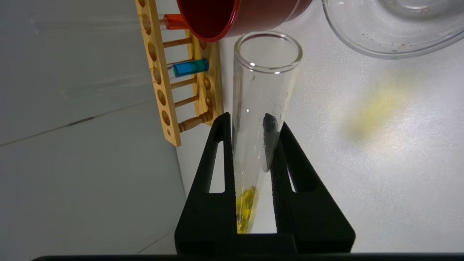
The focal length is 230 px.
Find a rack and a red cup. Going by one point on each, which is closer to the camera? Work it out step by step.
Rack: pixel (205, 81), depth ≈ 35.6 cm
Red cup: pixel (218, 19), depth ≈ 19.9 cm
Comparison: 19.9 < 35.6
Closer to the camera: red cup
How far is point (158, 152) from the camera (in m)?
0.594
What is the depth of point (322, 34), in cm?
20.3
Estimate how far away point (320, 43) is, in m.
0.207
